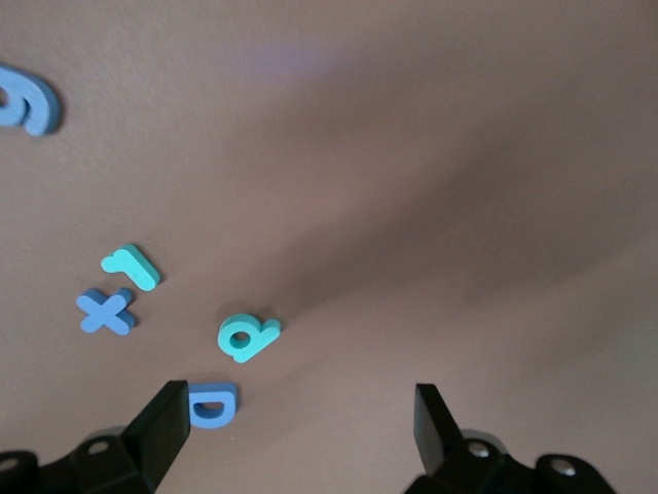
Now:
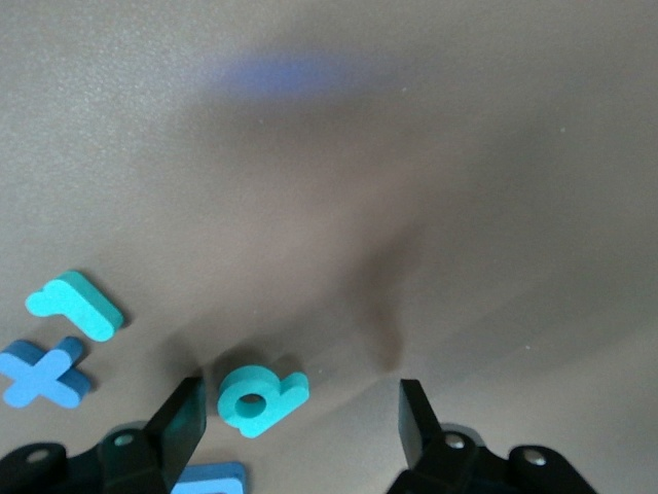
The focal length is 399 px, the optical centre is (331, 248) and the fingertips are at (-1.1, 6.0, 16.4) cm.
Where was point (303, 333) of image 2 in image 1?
[278, 292]
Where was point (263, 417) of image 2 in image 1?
[249, 348]
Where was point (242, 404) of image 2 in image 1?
[234, 339]
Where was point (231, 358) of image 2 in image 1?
[229, 307]
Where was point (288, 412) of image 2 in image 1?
[265, 345]
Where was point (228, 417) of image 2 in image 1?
[225, 347]
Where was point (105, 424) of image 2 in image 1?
[143, 349]
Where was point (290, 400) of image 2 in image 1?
[267, 337]
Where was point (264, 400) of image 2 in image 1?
[249, 336]
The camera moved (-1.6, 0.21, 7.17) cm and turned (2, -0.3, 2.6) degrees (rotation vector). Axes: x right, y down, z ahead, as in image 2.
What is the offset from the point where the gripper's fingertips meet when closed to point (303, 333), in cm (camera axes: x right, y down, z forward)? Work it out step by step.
In image 1: (278, 292)
Lens distortion: small
Corrected for the turn = (278, 292) rotated by (-2, 0.3, -2.6) degrees = (282, 308)
Shift in y = 308 - 333 = -25 px
Pixels from centre = 308 - 248 = 60 px
Depth = (focal length · move down - pixels from centre · move ahead) / shift = (399 · 0.21 - 60 · 7.17) / (-25) = (83.79 - 430.2) / (-25) = -346.41 / (-25) = 13.9 cm
Right of the camera = (x - centre x) · depth / focal length = (303 - 331) · 13.9 / 399 = -1.0 cm
Down from the camera = (y - centre y) · depth / focal length = (333 - 248) · 13.9 / 399 = 3.0 cm
Offset = (right, down, depth) - fingertips = (-1.0, 3.0, 13.9) - (-1.1, 6.0, 16.4) = (0.1, -3.0, -2.5) cm
Is that point where the fingertips would close? no
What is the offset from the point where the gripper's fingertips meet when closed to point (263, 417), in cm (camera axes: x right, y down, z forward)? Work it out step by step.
In image 1: (249, 348)
Lens distortion: small
Corrected for the turn = (249, 348) rotated by (-2, 0.3, -2.6) degrees = (255, 366)
Shift in y = 366 - 417 = -51 px
Pixels from centre = 366 - 248 = 118 px
Depth = (focal length · move down - pixels from centre · move ahead) / shift = (399 · 0.21 - 118 · 7.17) / (-51) = (83.79 - 846.06) / (-51) = -762.27 / (-51) = 14.9 cm
Right of the camera = (x - centre x) · depth / focal length = (263 - 331) · 14.9 / 399 = -2.5 cm
Down from the camera = (y - centre y) · depth / focal length = (417 - 248) · 14.9 / 399 = 6.3 cm
Offset = (right, down, depth) - fingertips = (-2.5, 6.3, 14.9) - (-1.1, 6.0, 16.4) = (-1.4, 0.3, -1.5) cm
Is that point where the fingertips would close? yes
